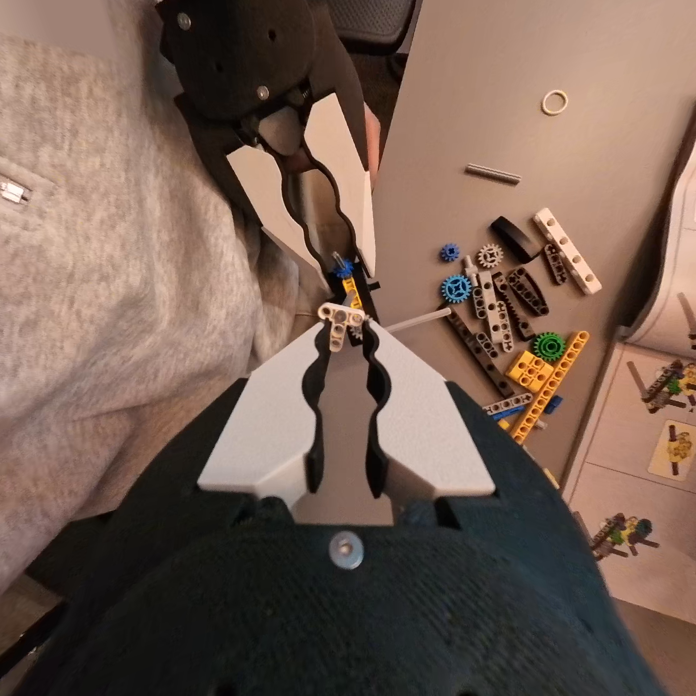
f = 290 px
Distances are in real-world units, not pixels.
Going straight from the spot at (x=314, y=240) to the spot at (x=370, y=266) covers 3.0 inches.
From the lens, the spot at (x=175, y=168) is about 7.0 inches away.
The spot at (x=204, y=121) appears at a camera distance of 6.2 inches.
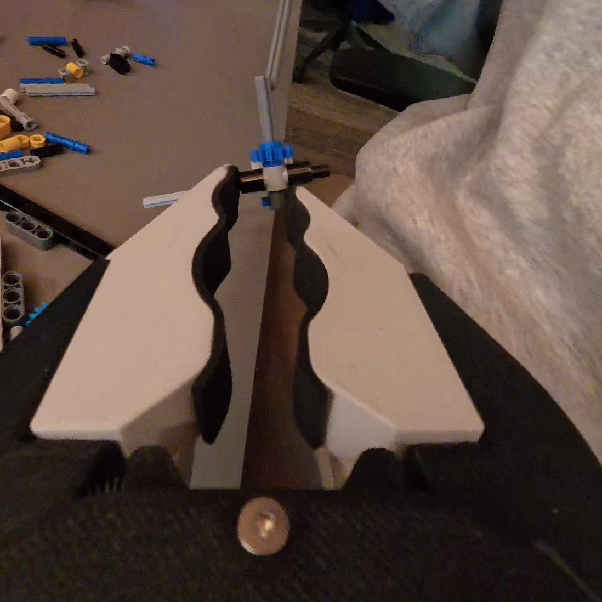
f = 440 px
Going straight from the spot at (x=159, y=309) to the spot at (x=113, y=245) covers 5.4 inches.
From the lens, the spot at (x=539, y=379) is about 6.7 inches away.
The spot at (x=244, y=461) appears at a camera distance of 7.0 inches.
